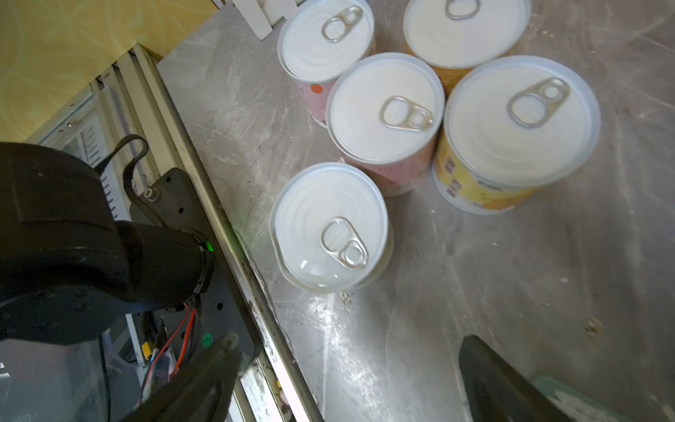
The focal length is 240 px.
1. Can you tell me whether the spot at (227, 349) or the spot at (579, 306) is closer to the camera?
spot at (227, 349)
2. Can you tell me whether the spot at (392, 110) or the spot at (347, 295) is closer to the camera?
spot at (392, 110)
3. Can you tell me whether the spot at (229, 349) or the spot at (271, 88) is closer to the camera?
spot at (229, 349)
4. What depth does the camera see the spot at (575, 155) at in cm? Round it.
12
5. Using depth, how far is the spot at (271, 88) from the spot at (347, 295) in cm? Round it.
22
